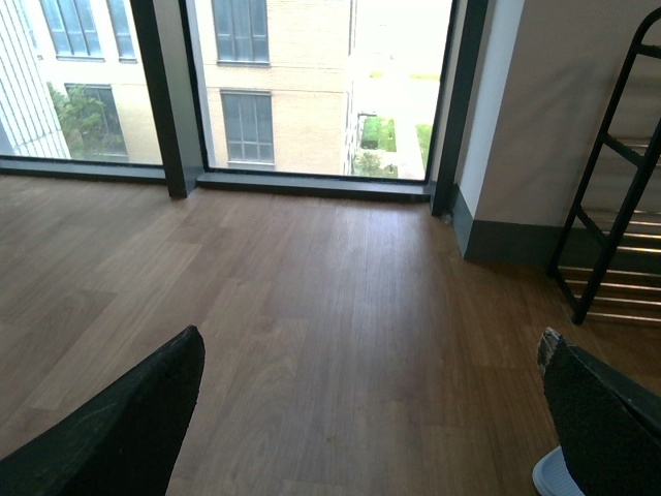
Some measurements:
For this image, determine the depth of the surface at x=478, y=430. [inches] 25.6 in
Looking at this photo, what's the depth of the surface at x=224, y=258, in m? 1.080 m
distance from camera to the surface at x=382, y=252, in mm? 1124 mm
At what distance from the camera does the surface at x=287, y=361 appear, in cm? 77.3 cm
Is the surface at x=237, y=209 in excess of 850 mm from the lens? yep
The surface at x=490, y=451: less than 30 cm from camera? nope
